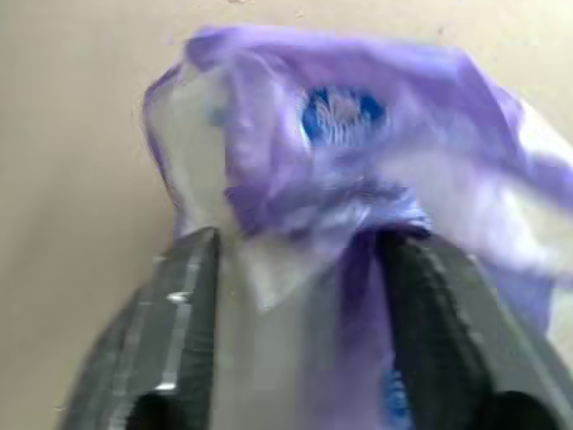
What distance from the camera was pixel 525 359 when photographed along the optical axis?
0.066 m

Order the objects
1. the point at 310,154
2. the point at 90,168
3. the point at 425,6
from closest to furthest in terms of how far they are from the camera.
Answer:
1. the point at 310,154
2. the point at 90,168
3. the point at 425,6

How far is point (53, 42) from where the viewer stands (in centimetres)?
13.1

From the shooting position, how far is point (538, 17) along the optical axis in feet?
0.762

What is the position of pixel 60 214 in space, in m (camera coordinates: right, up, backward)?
(-0.058, 0.000, -0.124)

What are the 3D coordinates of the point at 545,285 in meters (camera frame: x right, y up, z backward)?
(0.057, -0.015, -0.116)

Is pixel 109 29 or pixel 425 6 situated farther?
pixel 425 6

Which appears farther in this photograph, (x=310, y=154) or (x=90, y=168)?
(x=90, y=168)

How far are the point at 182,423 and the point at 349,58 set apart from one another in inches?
2.95

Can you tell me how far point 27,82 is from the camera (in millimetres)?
126

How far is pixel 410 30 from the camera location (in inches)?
7.65

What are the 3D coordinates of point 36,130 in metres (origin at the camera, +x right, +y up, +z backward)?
(-0.066, 0.022, -0.125)

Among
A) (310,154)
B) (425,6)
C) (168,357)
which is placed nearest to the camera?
(168,357)

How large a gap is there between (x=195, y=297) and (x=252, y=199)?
2.4 centimetres

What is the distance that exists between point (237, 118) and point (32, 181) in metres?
0.062

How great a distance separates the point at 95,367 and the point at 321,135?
58mm

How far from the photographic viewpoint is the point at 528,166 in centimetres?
11.6

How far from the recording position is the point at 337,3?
0.592ft

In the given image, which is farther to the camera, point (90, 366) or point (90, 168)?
point (90, 168)

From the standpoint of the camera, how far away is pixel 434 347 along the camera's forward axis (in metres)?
0.075

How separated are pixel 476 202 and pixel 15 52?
0.121 meters

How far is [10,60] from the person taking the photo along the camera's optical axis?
125mm
